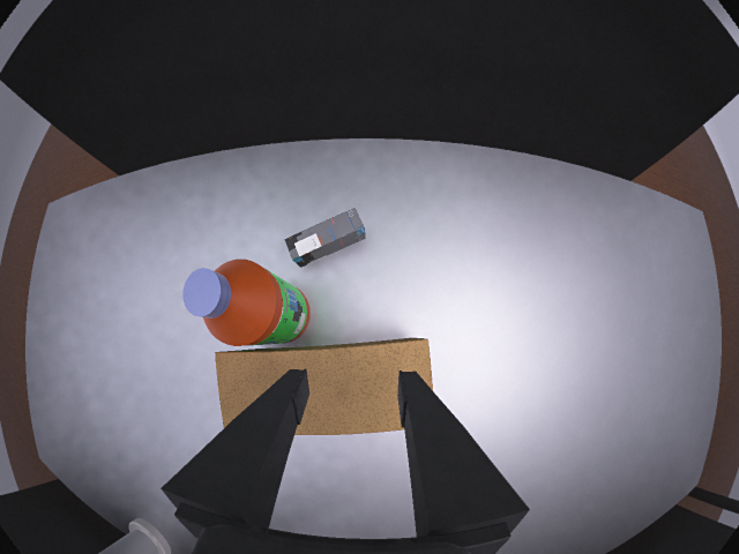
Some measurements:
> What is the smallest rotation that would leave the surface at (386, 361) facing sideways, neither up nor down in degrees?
90
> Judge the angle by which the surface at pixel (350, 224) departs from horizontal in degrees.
1
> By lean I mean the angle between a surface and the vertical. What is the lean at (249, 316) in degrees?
34
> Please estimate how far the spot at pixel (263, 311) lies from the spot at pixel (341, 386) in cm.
7.7
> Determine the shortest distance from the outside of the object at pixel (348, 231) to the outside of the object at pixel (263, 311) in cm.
2.2
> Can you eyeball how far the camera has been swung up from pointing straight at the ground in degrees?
12
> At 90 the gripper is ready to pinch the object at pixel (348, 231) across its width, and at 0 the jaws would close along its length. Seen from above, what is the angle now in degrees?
25
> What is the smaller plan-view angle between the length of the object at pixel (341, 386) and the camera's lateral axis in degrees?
5
